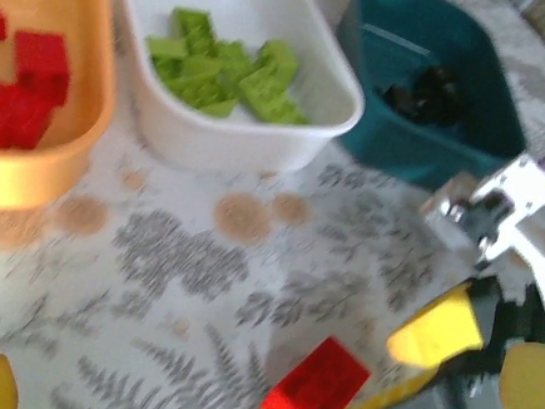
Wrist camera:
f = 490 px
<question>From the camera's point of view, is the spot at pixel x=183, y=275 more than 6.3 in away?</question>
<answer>yes</answer>
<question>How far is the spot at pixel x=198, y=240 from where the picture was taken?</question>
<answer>around 12.4 in</answer>
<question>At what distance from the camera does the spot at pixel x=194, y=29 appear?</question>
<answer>around 15.6 in</answer>
